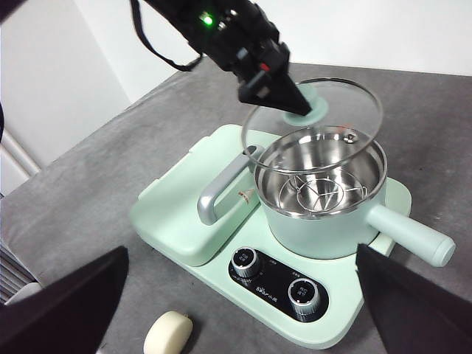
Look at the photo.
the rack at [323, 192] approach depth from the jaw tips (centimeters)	25.6
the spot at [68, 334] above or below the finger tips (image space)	below
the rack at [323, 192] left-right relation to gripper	right
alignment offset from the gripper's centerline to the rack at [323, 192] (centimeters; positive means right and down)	9.6, 8.8
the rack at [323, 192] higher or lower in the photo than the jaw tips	higher
